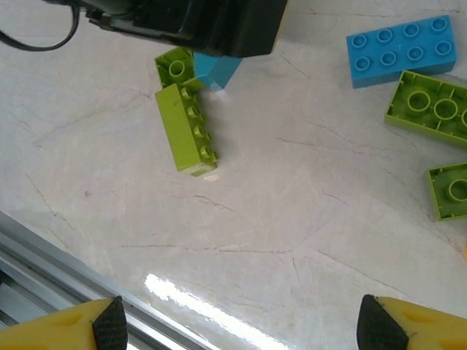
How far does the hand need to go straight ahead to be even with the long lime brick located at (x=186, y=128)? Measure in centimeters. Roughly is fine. 20 centimeters.
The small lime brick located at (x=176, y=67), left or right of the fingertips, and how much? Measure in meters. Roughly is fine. Left: 0.05 meters.
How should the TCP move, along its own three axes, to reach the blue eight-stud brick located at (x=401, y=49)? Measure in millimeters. Right: 104 millimeters, then up: 30 millimeters, then forward: 193 millimeters.
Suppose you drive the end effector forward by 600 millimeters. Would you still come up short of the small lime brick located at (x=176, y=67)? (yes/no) No.
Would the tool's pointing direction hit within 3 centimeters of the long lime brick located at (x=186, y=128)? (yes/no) No.
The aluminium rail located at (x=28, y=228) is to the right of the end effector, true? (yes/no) No.
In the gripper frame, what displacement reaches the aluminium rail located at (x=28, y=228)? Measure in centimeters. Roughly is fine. Left: 19 centimeters, then down: 13 centimeters, then forward: 23 centimeters.
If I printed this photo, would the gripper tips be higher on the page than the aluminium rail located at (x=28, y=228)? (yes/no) No.
